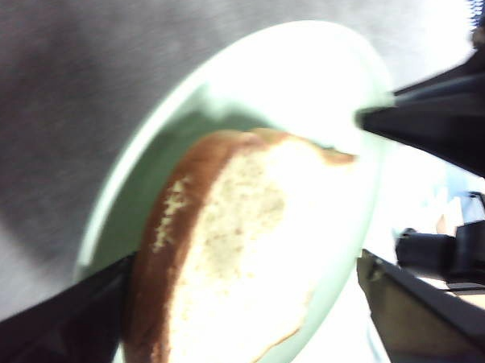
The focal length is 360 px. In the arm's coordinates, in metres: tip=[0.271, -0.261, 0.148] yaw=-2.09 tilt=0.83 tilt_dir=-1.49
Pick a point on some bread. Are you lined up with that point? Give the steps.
Bread: at (229, 261)
Going straight down, the gripper lands at: (249, 262)
Offset right in the image: about -0.015 m
Offset up in the image: about 0.003 m
Image right, in the arm's axes = (cos(yaw), sin(yaw)) = (cos(-2.09), sin(-2.09)) = (-0.496, -0.868)
Image up, in the arm's axes = (-sin(yaw), cos(yaw)) = (0.868, -0.496)
Move = offset right * image right + offset up * image up = -0.015 * (-0.496, -0.868) + 0.003 * (0.868, -0.496) = (0.010, 0.012) m
New position = tip + move = (0.271, -0.261) + (0.010, 0.012) = (0.281, -0.249) m
Distance to move = sqrt(0.010^2 + 0.012^2) = 0.016 m
Lined up (within 0.02 m)? 0.016 < 0.02, so yes
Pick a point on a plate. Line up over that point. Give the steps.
Plate: at (308, 84)
Going straight down, the gripper lands at: (249, 262)
Offset right in the image: about 0.048 m
Offset up in the image: about 0.080 m
Image right, in the arm's axes = (cos(yaw), sin(yaw)) = (cos(-2.09), sin(-2.09)) = (-0.496, -0.868)
Image up, in the arm's axes = (-sin(yaw), cos(yaw)) = (0.868, -0.496)
Move = offset right * image right + offset up * image up = 0.048 * (-0.496, -0.868) + 0.080 * (0.868, -0.496) = (0.046, -0.081) m
New position = tip + move = (0.271, -0.261) + (0.046, -0.081) = (0.317, -0.342) m
Distance to move = sqrt(0.046^2 + (-0.081)^2) = 0.093 m
Lined up already (within 0.02 m)? 0.093 >= 0.02, so no
